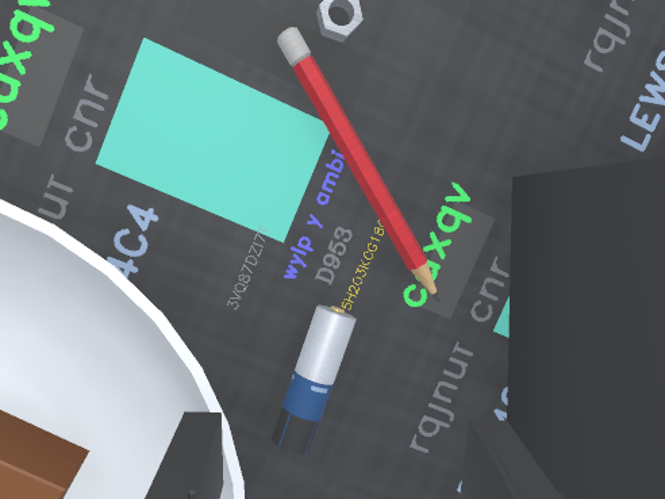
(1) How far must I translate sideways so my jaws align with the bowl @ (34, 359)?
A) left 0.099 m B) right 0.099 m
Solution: A)
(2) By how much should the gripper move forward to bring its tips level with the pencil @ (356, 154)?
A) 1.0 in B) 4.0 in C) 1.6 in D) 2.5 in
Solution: D)
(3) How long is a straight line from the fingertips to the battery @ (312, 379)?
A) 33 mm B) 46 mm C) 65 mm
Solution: B)
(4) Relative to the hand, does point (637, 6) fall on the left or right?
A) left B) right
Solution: B)
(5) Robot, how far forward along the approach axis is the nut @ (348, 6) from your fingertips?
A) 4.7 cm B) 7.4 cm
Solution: B)
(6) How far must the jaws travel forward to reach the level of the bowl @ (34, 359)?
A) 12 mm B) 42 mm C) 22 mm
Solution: B)
